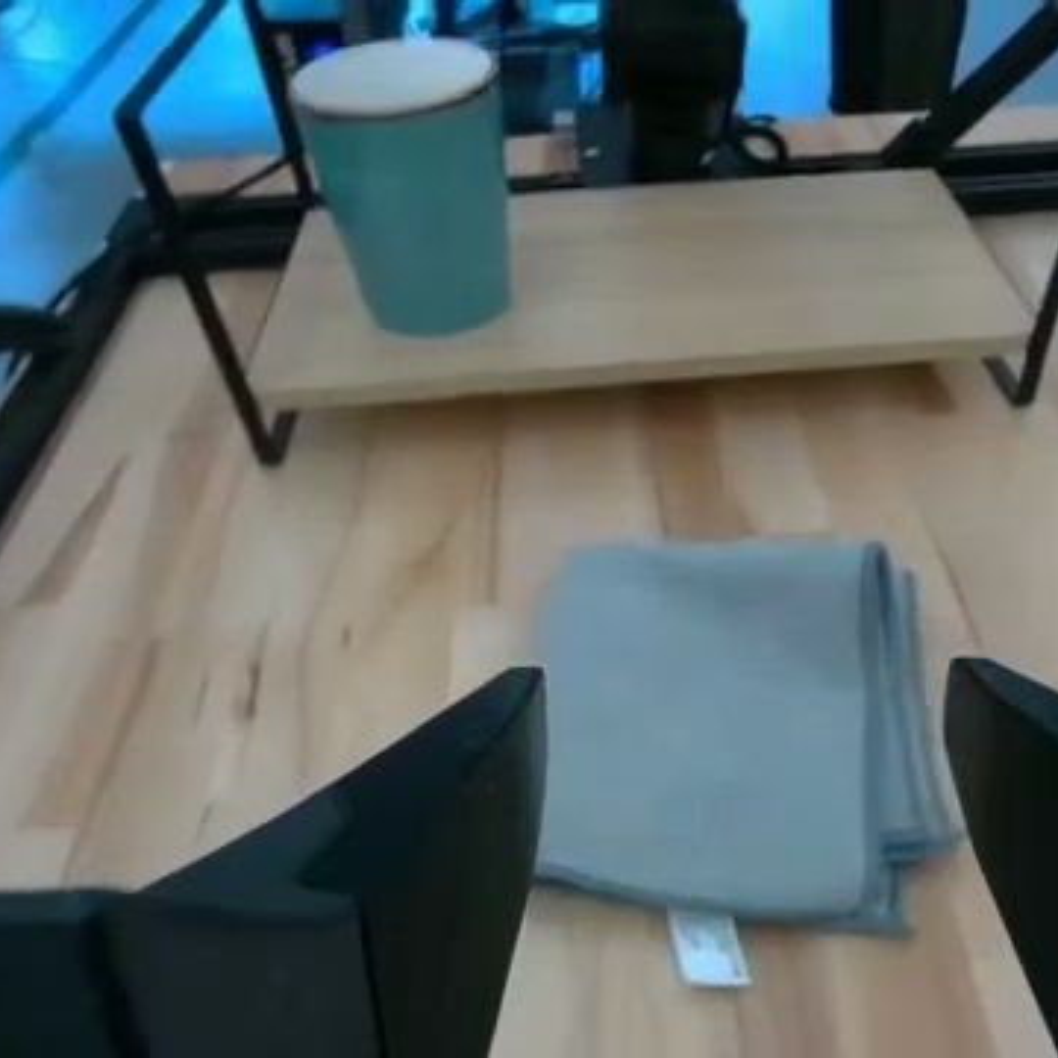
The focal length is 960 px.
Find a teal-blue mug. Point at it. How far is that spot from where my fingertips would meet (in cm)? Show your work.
Where the fingertips would meet: pixel (742, 705), depth ≈ 11.0 cm
Teal-blue mug: pixel (398, 98), depth ≈ 40.9 cm
Forward = object depth - fingertip depth = 40.9 - 11.0 = 29.9 cm
Right of the fingertips ≈ -12.0 cm
Down from the fingertips ≈ -20.9 cm
Total distance = √(forward² + right² + down²) = √(29.9² + (-12.0)² + (-20.9)²) = 38.4 cm
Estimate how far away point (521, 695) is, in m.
0.096
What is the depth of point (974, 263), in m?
0.534
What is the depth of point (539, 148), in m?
0.751
